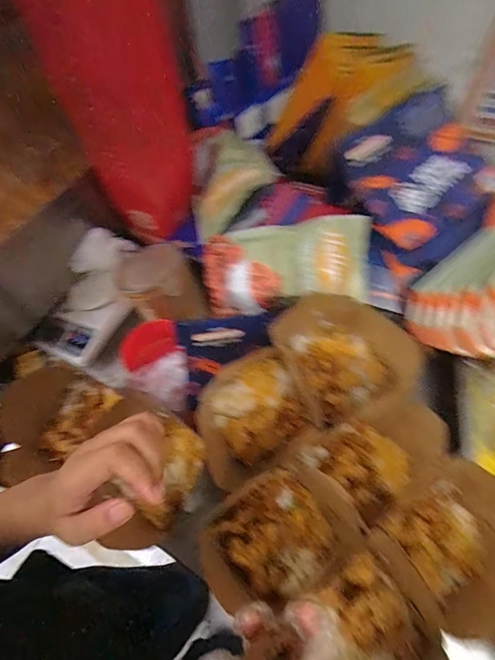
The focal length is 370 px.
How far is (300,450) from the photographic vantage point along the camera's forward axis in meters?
0.416

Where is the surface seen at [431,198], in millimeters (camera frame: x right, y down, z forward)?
(235, -168, 471)

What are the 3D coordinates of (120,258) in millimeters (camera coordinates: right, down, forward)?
(-196, -110, 570)

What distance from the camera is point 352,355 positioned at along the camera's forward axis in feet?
1.410

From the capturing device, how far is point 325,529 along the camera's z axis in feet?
1.274

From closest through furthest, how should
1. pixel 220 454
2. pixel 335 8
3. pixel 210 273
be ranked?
pixel 220 454
pixel 210 273
pixel 335 8

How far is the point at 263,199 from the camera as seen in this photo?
1.823 ft

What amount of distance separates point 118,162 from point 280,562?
18.28 inches

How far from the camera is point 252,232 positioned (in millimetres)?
487

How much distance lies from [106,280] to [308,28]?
0.601 m

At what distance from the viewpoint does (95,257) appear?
571 mm

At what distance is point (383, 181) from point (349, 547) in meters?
0.436

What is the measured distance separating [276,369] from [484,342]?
0.740 ft

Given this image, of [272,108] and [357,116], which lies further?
[272,108]

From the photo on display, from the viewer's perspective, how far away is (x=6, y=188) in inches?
18.09

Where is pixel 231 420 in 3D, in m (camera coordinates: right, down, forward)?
(-0.019, 0.104, 0.423)

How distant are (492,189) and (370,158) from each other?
0.530 ft

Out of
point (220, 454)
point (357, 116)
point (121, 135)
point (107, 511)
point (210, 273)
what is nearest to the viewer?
point (107, 511)

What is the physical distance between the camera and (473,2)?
0.554 meters

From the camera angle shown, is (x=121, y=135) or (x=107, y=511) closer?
(x=107, y=511)

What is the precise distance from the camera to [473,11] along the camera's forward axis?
558 millimetres

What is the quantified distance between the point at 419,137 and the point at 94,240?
18.83 inches
